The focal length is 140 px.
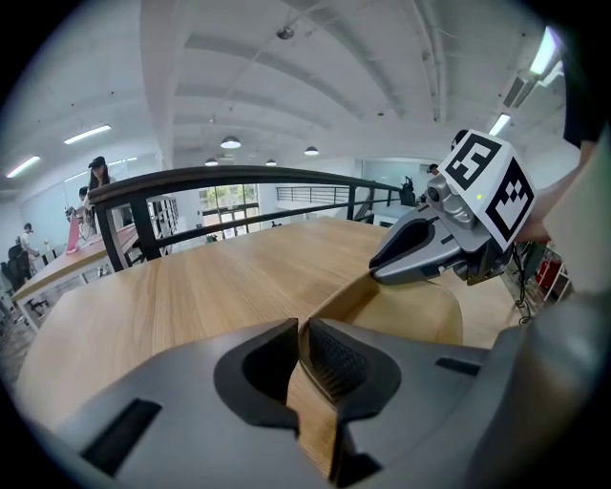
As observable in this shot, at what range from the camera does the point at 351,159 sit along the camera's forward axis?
531.7 cm

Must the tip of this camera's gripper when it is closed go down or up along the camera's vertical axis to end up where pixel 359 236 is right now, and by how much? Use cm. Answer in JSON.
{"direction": "up", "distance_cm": 9.1}

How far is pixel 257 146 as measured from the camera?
597.3cm

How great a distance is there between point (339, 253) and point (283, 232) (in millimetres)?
256

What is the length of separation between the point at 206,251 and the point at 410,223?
0.483 meters

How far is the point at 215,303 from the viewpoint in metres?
0.205

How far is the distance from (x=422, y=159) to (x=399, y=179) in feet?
3.741

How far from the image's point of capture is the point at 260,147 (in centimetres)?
611.4

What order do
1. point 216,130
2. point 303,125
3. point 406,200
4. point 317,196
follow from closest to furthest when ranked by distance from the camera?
point 406,200
point 216,130
point 303,125
point 317,196

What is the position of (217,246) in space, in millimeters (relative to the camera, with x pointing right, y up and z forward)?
(-275, -1, 417)

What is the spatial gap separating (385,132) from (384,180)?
189.5 cm

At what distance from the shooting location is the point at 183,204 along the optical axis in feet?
18.447

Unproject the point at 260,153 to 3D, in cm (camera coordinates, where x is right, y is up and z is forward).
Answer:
(-226.7, 478.1, 648.0)

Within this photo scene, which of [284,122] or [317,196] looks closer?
[284,122]

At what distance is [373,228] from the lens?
0.609 m

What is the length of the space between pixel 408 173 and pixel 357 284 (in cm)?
655.3

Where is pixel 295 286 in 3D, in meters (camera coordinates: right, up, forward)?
(-0.016, -0.071, 0.255)

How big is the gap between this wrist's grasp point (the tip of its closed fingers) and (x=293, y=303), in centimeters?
11.3

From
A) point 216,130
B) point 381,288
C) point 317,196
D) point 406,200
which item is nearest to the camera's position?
point 381,288

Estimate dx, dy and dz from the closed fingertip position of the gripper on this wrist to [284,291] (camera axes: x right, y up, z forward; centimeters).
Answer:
(-4.1, -2.4, 13.1)

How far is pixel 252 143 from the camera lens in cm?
561.6

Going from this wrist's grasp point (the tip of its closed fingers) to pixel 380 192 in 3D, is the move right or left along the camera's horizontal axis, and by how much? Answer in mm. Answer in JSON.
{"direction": "right", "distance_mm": 2973}

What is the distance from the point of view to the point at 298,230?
0.574 meters

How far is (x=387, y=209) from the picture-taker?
1355mm

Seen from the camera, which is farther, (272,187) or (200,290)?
(272,187)

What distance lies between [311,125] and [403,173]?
406.0 cm
